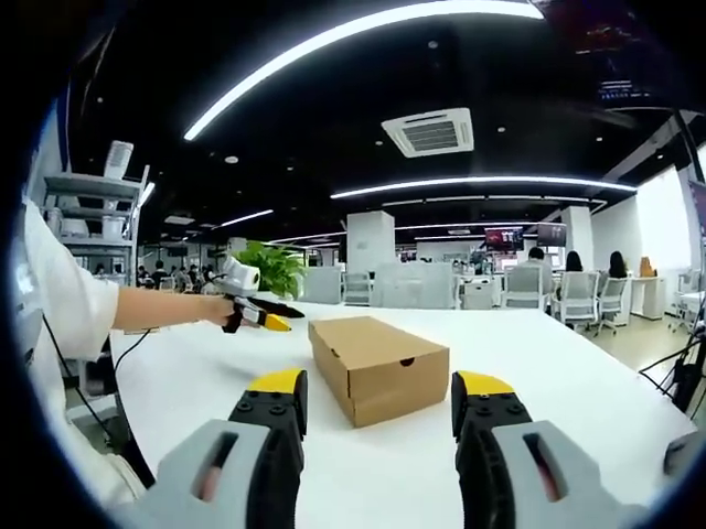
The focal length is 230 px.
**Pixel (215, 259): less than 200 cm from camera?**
No

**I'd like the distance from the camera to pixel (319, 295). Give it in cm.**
211.5 cm

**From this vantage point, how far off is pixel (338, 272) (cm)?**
211.6 cm

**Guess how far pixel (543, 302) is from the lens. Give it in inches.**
77.9 in

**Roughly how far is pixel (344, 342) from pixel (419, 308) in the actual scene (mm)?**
930 mm

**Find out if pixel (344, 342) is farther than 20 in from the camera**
No

